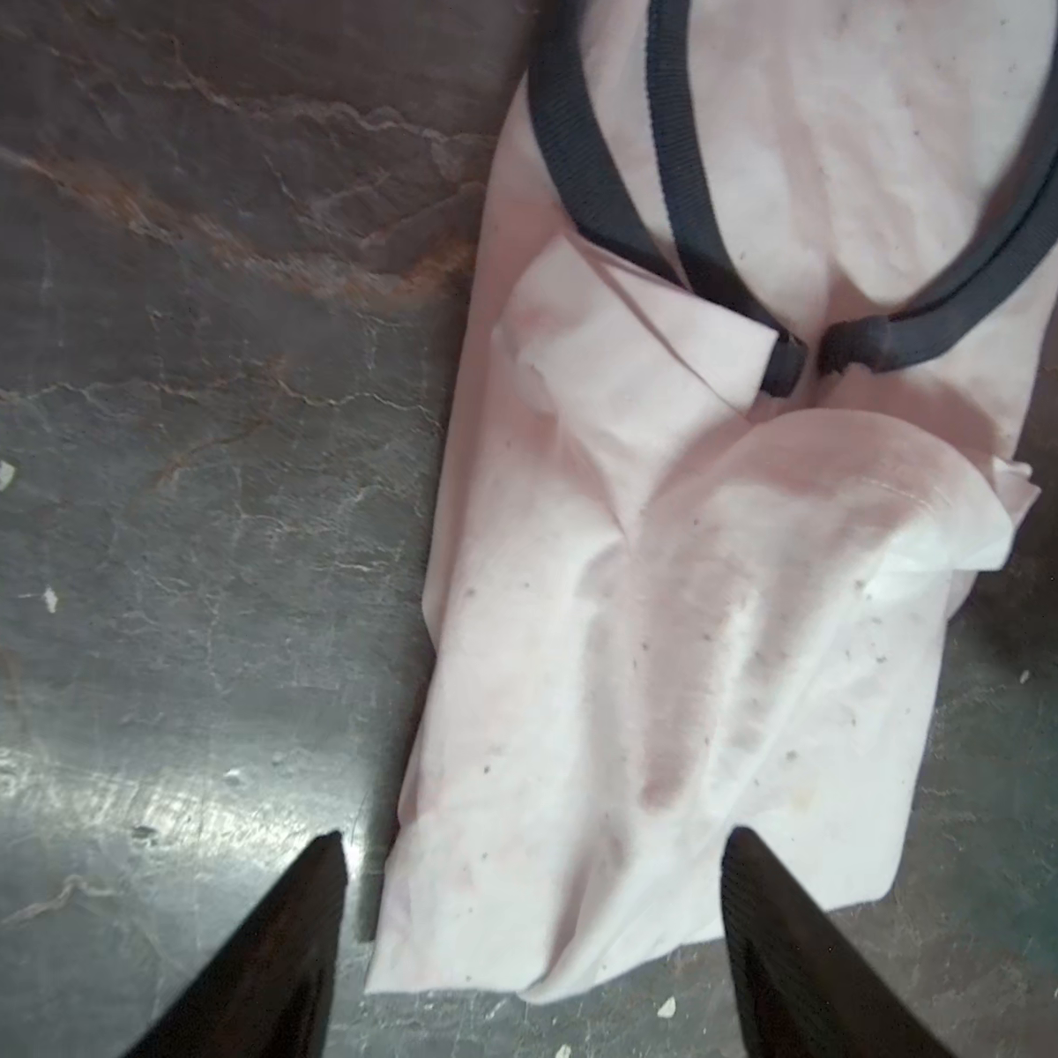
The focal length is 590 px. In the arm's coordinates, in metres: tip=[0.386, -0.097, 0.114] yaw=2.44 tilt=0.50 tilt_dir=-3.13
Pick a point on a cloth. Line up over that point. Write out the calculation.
Cloth: at (708, 556)
Spot straight below the gripper: (406, 657)
Error right in the picture ≈ 0.082 m
Error up in the picture ≈ 0.030 m
Picture right, in the arm's axes = (cos(yaw), sin(yaw)) = (cos(2.44), sin(2.44)) = (-0.764, 0.645)
Picture up, in the arm's axes = (-sin(yaw), cos(yaw)) = (-0.645, -0.764)
Move = error right * picture right + error up * picture up = 0.082 * (-0.764, 0.645) + 0.030 * (-0.645, -0.764) = (-0.082, 0.030) m
New position = tip + move = (0.386, -0.097) + (-0.082, 0.030) = (0.304, -0.067) m
Length of the move = sqrt((-0.082)^2 + 0.030^2) = 0.087 m
Lined up already (within 0.02 m)? 0.087 >= 0.02, so no
